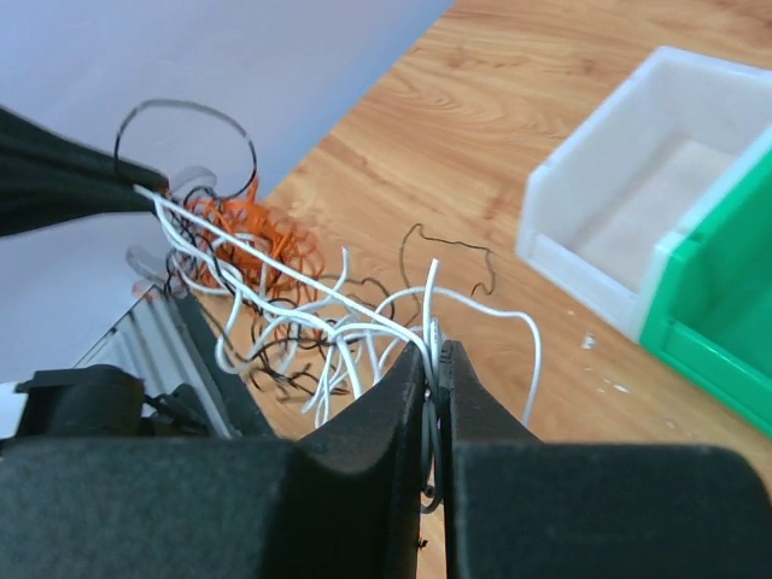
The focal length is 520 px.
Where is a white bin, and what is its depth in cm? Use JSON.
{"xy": [647, 165], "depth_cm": 41.9}
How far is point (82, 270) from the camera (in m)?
0.627
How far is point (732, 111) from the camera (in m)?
0.359
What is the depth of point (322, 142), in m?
0.680
